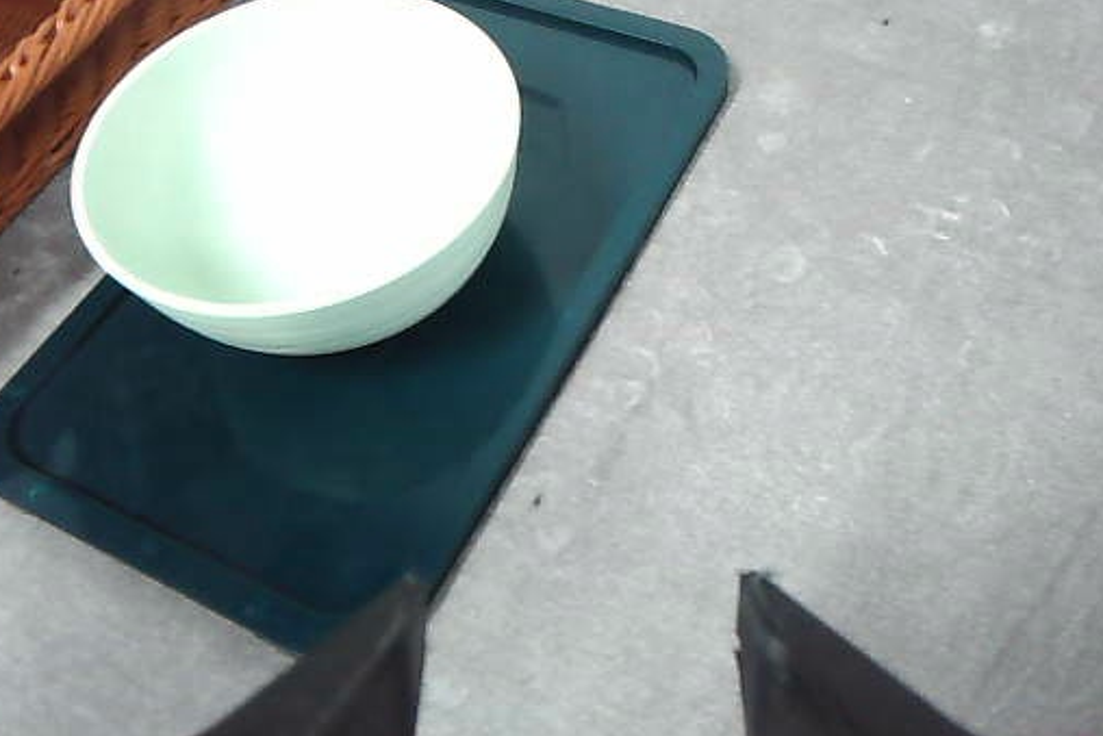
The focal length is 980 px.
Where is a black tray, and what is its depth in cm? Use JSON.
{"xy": [580, 181], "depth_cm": 35.3}
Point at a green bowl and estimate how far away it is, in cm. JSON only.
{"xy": [300, 159], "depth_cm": 34.5}
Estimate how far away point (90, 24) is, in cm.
33.8
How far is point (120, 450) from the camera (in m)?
0.310
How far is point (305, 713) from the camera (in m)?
0.089
